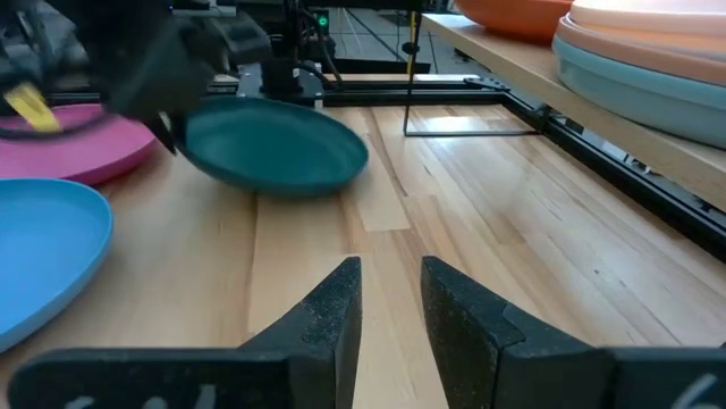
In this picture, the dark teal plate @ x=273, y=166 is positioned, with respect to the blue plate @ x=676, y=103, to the left.
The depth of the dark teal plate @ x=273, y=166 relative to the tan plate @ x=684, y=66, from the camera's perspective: farther.
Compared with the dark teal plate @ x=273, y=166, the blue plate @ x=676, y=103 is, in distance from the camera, closer.
